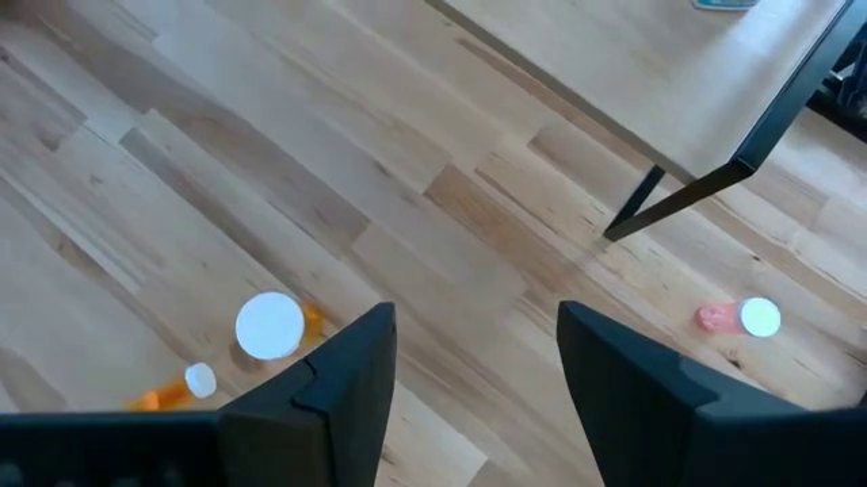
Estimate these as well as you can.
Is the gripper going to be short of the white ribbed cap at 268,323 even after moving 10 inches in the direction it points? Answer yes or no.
No
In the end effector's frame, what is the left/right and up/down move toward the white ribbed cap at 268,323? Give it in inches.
5.1 to the left, then 3.9 down
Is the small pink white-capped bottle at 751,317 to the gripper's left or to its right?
right
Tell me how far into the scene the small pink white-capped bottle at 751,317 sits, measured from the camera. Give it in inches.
11.6
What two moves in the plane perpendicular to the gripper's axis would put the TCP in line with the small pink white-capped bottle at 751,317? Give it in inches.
7.8 to the right, then 3.7 down
